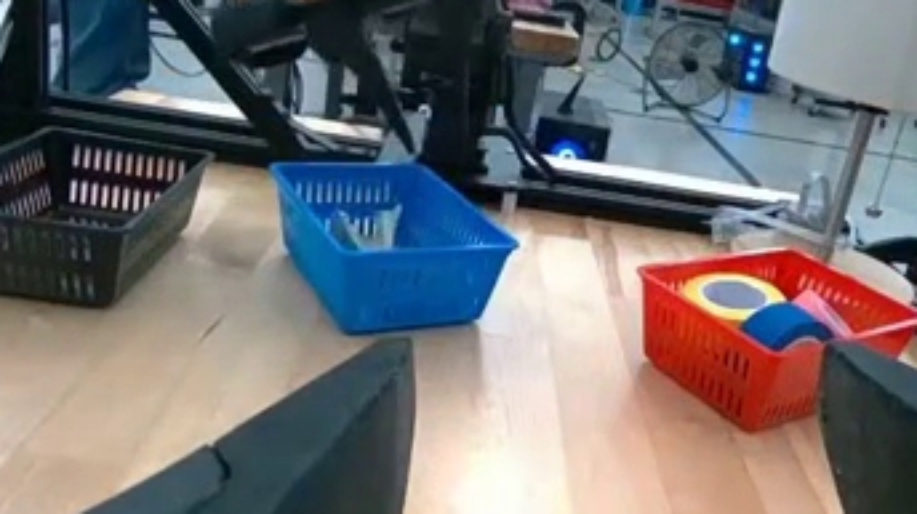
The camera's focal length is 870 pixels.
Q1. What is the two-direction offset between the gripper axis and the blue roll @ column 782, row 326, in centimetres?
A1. Right: 11.5 cm, down: 15.3 cm.

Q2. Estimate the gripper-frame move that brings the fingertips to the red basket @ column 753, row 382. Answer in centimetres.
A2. Right: 9.8 cm, down: 17.7 cm, forward: 30.3 cm.

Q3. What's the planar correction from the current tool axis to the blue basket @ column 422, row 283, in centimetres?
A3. Left: 8.2 cm, down: 14.8 cm.

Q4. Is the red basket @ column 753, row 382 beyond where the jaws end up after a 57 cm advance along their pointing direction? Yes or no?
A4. No.

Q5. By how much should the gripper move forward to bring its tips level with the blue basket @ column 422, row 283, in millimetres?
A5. 364 mm.

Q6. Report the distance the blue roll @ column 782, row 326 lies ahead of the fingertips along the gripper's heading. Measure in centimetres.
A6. 32.0 cm.

